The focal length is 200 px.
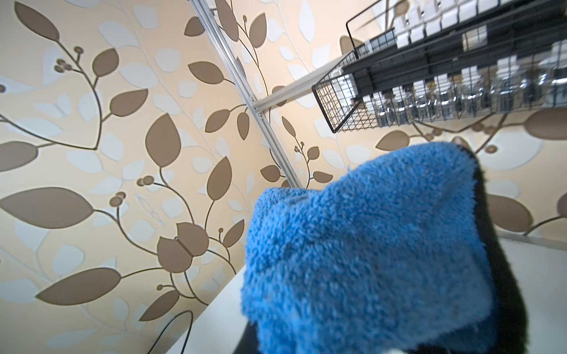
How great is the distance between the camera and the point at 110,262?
0.56 metres

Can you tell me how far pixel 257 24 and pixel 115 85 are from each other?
1.425 feet

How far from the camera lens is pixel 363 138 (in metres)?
0.52

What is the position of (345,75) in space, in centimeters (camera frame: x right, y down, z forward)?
(8.2, -13.1, 28.3)

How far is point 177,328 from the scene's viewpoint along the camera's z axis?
2.150ft

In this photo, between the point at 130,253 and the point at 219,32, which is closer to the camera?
the point at 130,253

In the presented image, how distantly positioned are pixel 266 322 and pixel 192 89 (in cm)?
75.9

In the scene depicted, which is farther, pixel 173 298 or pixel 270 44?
pixel 173 298

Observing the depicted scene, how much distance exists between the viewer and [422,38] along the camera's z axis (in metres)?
0.21

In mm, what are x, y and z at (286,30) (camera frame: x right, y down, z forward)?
(-4, -338, 502)

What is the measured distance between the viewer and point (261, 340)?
6.3 centimetres

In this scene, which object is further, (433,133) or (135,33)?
(135,33)

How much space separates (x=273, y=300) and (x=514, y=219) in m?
0.56

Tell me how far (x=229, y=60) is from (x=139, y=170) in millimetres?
458

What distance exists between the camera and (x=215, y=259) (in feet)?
2.36

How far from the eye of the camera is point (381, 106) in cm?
27.4

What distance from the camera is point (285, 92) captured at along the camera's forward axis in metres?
0.61
